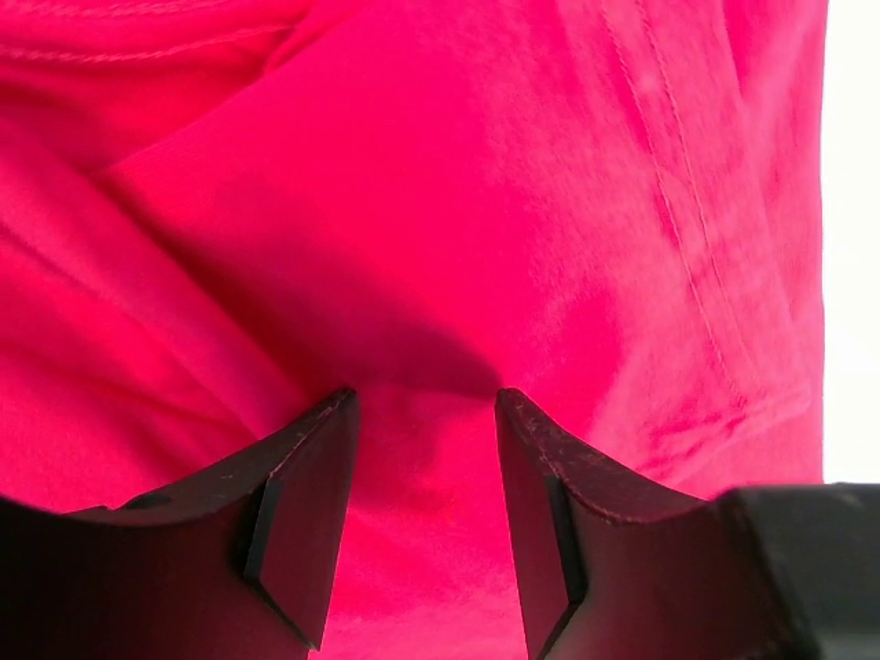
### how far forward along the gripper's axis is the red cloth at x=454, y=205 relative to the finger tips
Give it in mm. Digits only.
26

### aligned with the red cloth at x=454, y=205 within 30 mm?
Nope.

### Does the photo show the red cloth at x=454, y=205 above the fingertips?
Yep.

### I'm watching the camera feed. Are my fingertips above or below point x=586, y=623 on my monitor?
Above.

